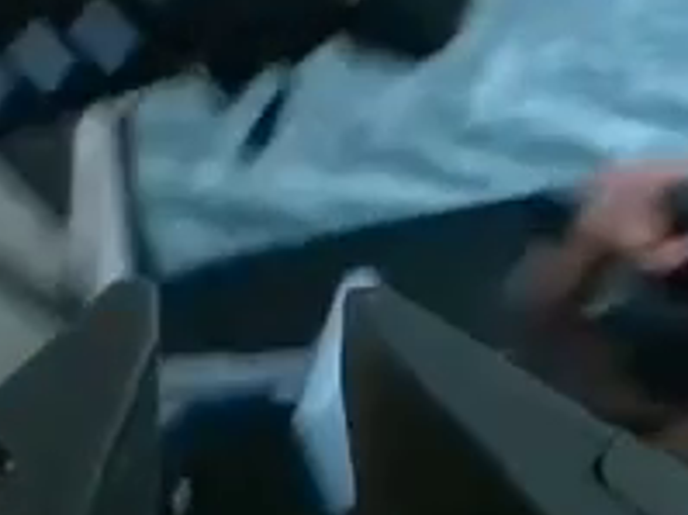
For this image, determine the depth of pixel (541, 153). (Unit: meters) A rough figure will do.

Its depth is about 2.17 m.

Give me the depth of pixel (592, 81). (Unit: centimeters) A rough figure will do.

I'd say 217 cm.

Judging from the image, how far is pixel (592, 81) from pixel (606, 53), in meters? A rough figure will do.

Just about 0.06 m.

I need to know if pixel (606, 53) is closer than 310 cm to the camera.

yes

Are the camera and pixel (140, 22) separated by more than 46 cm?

yes

